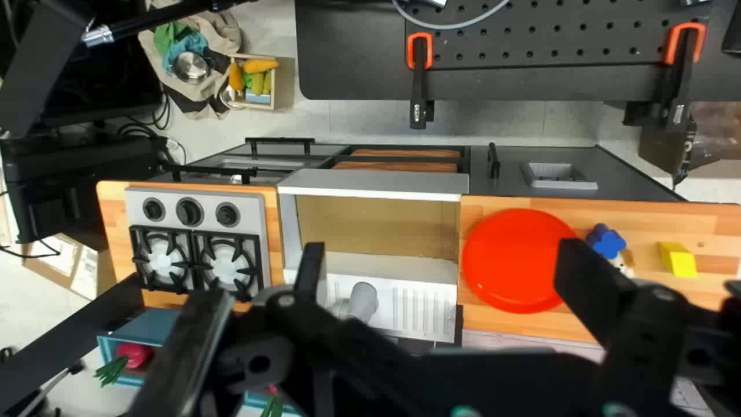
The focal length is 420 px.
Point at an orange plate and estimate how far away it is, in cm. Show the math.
Pixel: (512, 261)
Endpoints: (504, 312), (525, 208)
Size in the image = √((525 − 504)² + (312 − 208)²) = 106 px
Actual size ≈ 18.7 cm
Distance = focal length × actual size / size in the image = 420 × 18.7 / 106 = 74.1 cm
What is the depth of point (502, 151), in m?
1.145
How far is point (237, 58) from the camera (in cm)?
123.5
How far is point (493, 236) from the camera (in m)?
0.702
